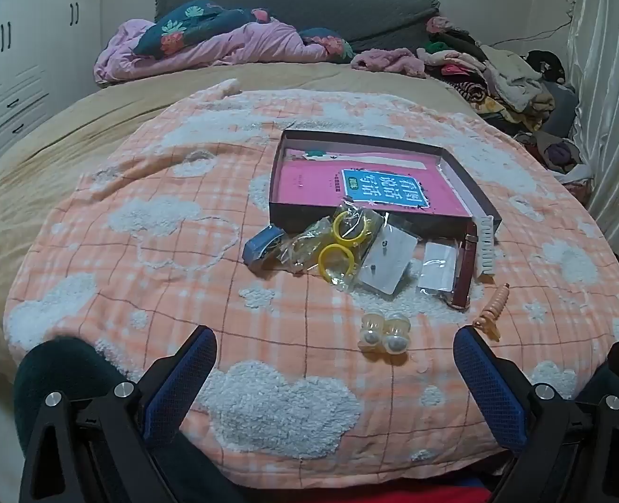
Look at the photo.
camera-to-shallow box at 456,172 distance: 44.6 centimetres
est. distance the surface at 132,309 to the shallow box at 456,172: 51.5 centimetres
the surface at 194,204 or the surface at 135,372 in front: the surface at 135,372
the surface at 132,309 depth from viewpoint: 24.9 centimetres
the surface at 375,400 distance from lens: 22.0 centimetres
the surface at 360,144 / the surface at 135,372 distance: 47.4 centimetres
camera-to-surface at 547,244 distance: 35.3 centimetres
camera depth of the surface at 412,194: 41.2 centimetres
